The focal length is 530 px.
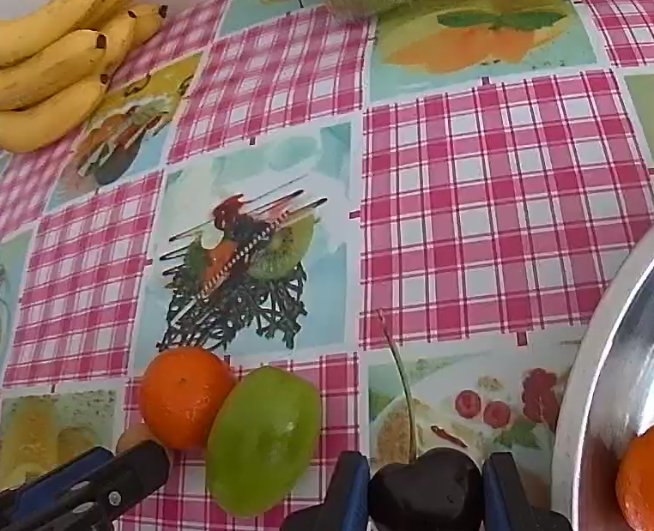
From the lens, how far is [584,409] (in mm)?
126

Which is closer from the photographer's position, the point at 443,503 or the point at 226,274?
the point at 443,503

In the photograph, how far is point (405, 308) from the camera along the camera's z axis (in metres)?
0.20

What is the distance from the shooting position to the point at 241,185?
0.27 meters

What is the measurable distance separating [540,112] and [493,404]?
0.432 feet

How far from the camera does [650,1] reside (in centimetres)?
22.3

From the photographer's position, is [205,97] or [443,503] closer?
[443,503]

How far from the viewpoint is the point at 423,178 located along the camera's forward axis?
0.729ft

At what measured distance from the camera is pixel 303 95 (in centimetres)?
27.7

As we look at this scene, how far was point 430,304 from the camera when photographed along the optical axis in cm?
19.5

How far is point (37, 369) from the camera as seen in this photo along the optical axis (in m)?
0.28

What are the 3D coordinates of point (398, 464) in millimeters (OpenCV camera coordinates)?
(16, 48, 119)

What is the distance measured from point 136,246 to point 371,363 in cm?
15.9

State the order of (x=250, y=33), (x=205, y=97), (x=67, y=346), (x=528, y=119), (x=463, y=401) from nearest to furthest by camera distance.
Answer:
(x=463, y=401) → (x=528, y=119) → (x=67, y=346) → (x=205, y=97) → (x=250, y=33)

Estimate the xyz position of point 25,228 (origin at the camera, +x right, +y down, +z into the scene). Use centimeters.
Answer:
(-22.9, -3.4, 35.2)

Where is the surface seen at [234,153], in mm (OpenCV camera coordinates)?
(-51, -61, 280)

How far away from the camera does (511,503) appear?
8.8 centimetres

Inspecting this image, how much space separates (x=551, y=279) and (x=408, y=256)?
5.8 centimetres

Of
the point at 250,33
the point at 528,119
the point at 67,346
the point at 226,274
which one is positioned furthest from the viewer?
the point at 250,33

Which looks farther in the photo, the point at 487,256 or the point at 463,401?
the point at 487,256

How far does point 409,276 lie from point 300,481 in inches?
3.51

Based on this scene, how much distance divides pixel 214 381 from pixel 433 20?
22.3cm

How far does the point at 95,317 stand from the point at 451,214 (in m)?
0.20
